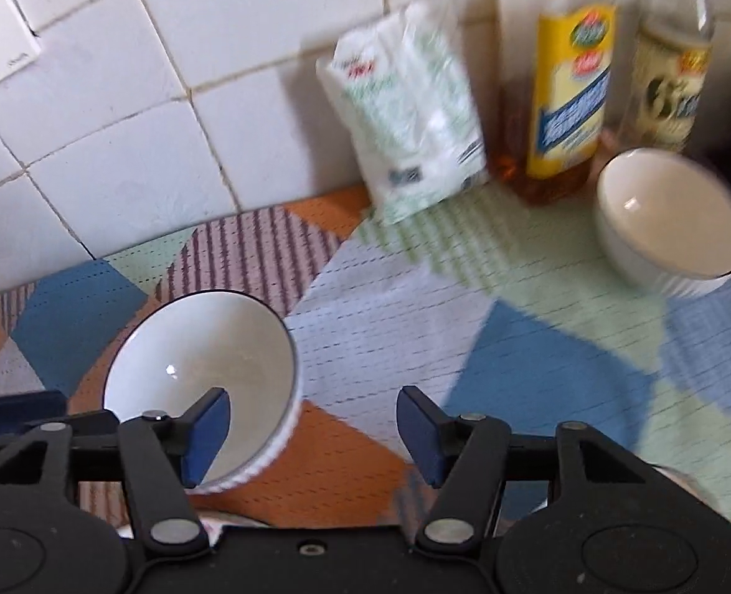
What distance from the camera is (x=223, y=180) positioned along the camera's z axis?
0.36 meters

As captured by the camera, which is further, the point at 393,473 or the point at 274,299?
the point at 274,299

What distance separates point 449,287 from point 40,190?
335 mm

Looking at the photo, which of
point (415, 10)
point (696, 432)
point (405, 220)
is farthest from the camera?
point (405, 220)

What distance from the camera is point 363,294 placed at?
1.058 ft

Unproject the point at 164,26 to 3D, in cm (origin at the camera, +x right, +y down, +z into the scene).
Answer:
(-12.4, -17.5, 24.0)

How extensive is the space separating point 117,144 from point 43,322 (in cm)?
18.3

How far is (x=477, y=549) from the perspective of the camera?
0.06 m

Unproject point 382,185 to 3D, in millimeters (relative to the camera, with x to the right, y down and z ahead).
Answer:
(13, -80, 328)

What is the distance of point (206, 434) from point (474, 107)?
11.65 inches

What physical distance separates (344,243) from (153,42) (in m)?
0.20

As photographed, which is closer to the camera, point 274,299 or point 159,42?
point 159,42

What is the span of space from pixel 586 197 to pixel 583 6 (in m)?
0.17

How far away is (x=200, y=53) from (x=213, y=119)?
55 millimetres

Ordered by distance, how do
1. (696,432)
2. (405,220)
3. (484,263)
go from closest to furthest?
(696,432), (484,263), (405,220)

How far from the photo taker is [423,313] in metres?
0.31

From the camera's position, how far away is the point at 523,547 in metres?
0.05

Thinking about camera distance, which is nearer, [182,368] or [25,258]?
[182,368]

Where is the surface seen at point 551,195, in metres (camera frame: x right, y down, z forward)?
(0.149, -0.079, 0.342)

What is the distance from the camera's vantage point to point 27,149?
0.27 m

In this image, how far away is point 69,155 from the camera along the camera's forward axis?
0.957 ft

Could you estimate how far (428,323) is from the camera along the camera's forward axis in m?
0.30

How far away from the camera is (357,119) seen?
29.2 cm
